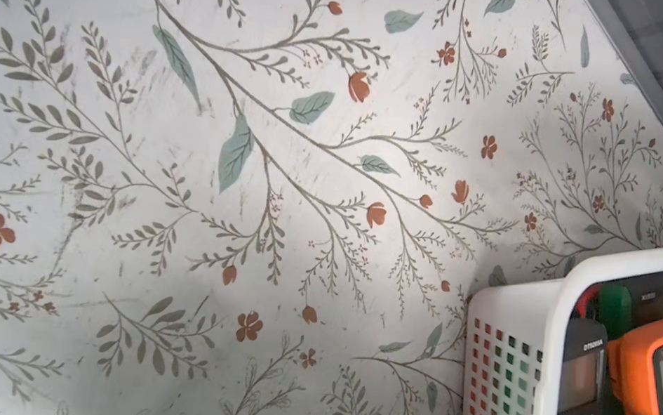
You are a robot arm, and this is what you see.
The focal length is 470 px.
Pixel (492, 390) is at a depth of 11.9 inches.
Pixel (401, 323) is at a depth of 12.7 inches.
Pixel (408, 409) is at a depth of 12.9 inches.
